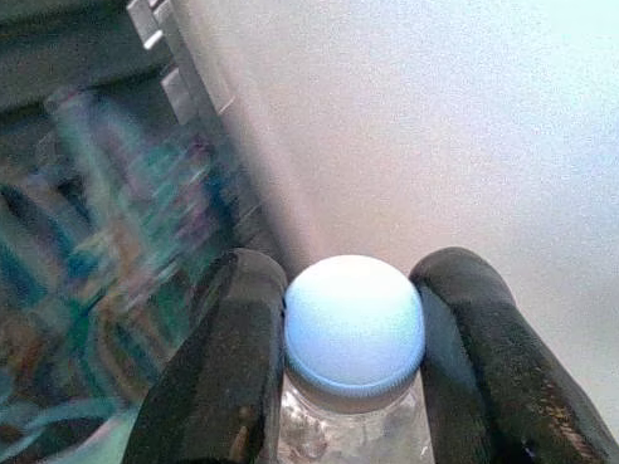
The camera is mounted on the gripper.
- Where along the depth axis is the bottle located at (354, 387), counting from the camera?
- 8.2 cm
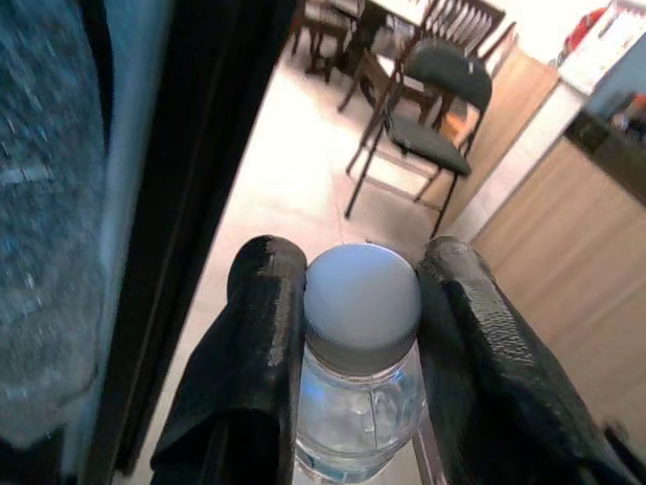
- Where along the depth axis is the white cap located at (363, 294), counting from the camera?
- 9.0 cm
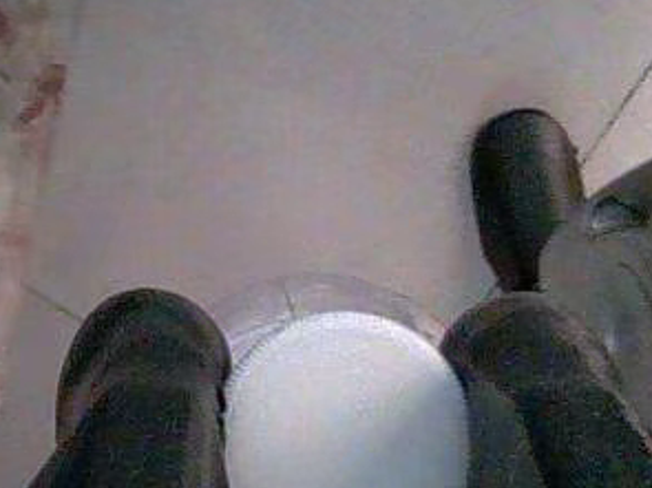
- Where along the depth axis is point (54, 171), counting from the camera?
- 61.4 cm
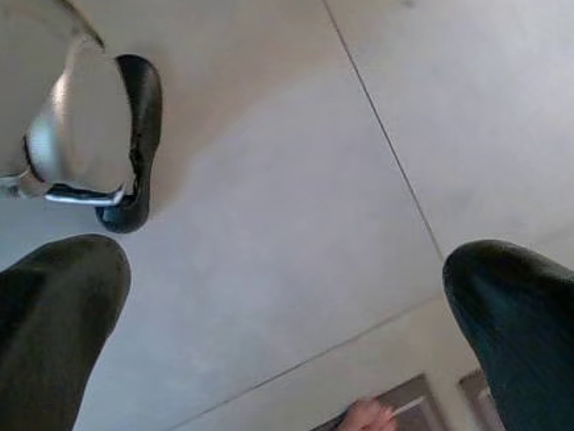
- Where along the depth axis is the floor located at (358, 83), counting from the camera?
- 59.3 cm
